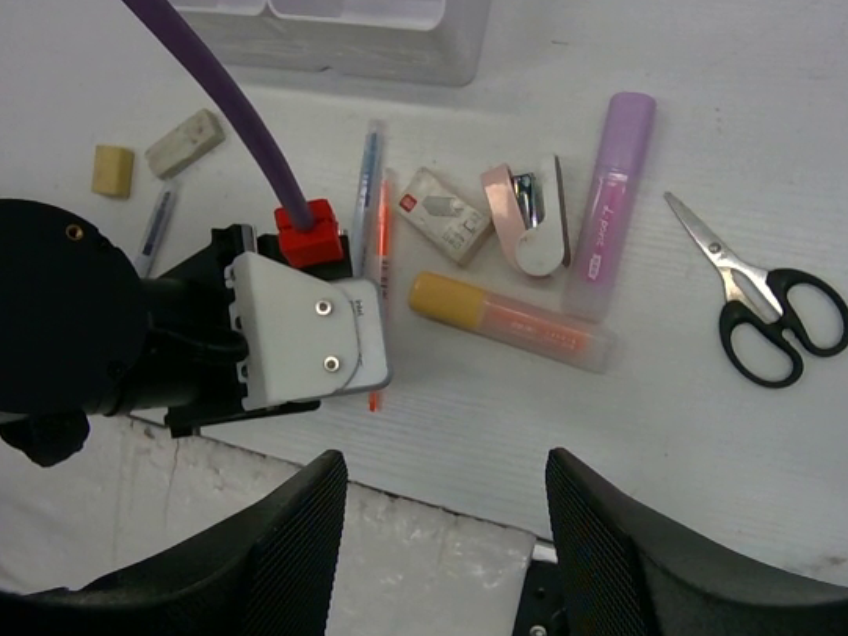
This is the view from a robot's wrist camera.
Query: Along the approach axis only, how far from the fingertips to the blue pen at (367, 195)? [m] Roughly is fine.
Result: 0.24 meters
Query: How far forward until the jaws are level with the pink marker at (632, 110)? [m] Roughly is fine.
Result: 0.22 meters
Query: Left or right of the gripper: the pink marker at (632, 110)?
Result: right
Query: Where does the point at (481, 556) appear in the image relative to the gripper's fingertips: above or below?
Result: below
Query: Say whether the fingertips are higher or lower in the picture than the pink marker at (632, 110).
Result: lower
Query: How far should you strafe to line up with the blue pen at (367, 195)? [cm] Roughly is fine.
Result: 5 centimeters to the left
